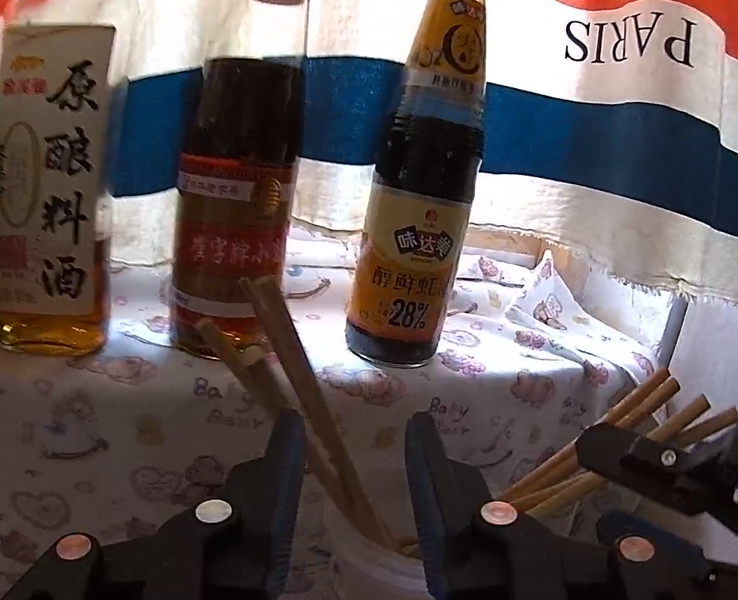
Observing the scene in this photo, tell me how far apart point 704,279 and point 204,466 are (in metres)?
0.346

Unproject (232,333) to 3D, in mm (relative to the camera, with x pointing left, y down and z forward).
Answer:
(70, 17, 234)

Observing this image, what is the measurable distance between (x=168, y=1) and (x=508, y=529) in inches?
10.09

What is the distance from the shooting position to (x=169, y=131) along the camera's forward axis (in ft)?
0.706

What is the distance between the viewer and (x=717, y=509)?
0.100 m

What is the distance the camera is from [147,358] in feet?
0.711

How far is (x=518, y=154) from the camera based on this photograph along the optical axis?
1.044ft

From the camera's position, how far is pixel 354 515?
0.626ft

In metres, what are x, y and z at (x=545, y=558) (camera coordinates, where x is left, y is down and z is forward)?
(-0.030, 0.043, 0.065)

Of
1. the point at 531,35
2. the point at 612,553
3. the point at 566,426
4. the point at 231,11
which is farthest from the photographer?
the point at 566,426

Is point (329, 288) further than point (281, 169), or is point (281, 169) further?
point (329, 288)

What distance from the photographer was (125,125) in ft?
0.676

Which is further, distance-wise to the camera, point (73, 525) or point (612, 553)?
point (73, 525)

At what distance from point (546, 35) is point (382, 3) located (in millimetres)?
137

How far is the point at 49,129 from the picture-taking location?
16.1 cm

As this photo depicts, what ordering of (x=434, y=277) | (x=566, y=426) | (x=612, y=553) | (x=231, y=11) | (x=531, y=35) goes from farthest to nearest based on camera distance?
(x=566, y=426) → (x=531, y=35) → (x=434, y=277) → (x=231, y=11) → (x=612, y=553)

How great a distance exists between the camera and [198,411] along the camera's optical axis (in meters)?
0.209

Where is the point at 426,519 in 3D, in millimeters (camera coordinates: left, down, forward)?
(-12, 43, 85)

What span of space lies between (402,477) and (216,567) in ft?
0.728

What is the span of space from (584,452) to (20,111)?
26.8cm

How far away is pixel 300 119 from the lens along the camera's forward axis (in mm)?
223

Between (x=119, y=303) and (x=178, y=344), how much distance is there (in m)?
0.065

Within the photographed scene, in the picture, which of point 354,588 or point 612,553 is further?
point 354,588
